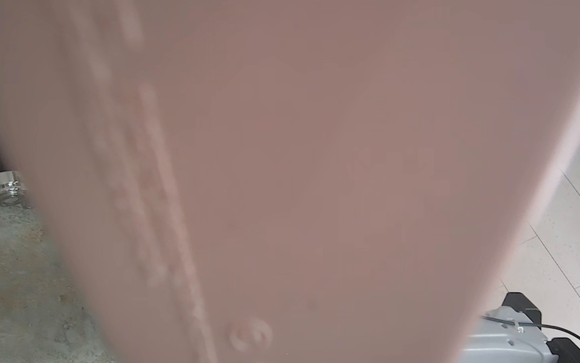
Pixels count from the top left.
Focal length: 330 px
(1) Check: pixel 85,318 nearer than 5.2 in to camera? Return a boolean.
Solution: False
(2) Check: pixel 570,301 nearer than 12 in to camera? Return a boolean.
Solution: False
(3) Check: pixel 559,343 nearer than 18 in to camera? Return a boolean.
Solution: True
